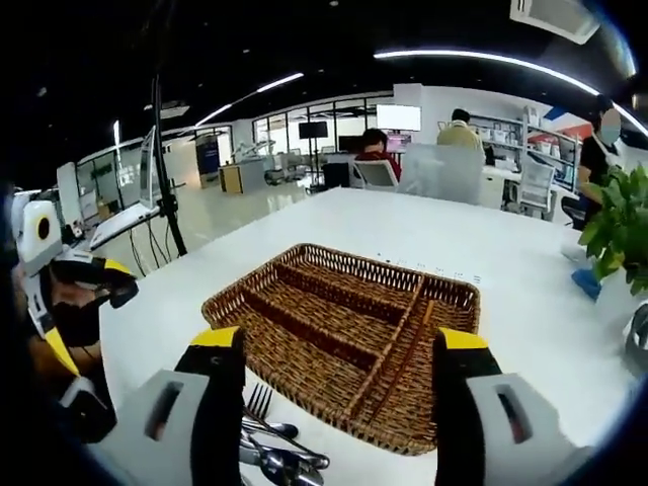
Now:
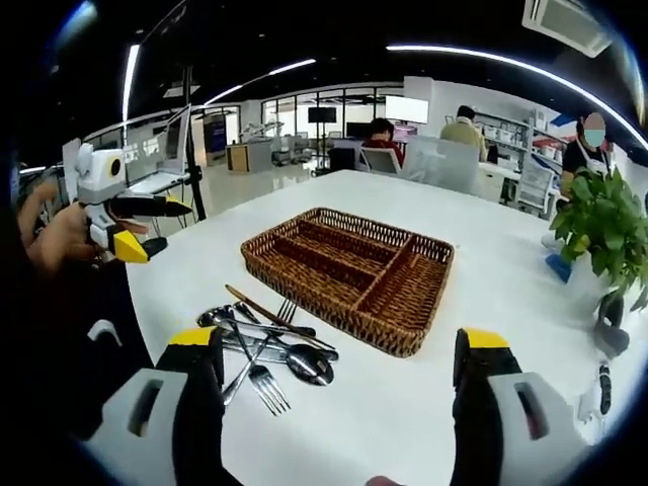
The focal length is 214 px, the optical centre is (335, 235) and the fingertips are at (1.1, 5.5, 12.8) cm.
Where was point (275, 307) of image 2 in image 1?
[246, 392]
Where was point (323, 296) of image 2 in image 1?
[303, 396]
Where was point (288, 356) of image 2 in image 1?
[263, 459]
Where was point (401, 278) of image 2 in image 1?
[412, 342]
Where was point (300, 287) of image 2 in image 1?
[271, 380]
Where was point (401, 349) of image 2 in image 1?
[414, 453]
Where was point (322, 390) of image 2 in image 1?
out of view
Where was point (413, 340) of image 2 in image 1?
[430, 450]
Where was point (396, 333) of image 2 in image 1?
[406, 447]
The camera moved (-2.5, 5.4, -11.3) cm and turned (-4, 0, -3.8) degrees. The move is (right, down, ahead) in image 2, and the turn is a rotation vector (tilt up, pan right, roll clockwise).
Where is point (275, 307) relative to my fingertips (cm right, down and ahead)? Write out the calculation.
Match in image 1: (246, 392)
Lens distortion: too large to triangulate
Estimated depth ~ 32.0 cm
Right of the camera ~ -9.7 cm
Down from the camera ~ 11.5 cm
From the fingertips = (right, down, depth) - fingertips = (-9.7, 11.5, 32.0) - (1.1, 5.5, 12.8) = (-10.8, 6.0, 19.2) cm
Is that point where the fingertips would close? no
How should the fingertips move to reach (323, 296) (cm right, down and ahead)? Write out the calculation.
Match in image 1: (303, 396)
Lens distortion: too large to triangulate
Estimated depth ~ 27.7 cm
Right of the camera = (x - centre x) * depth / focal length = (323 - 335) * 27.7 / 214 = -1.6 cm
Down from the camera = (y - centre y) * depth / focal length = (296 - 235) * 27.7 / 214 = 7.9 cm
From the fingertips = (right, down, depth) - fingertips = (-1.6, 7.9, 27.7) - (1.1, 5.5, 12.8) = (-2.7, 2.4, 14.9) cm
Is that point where the fingertips would close? no
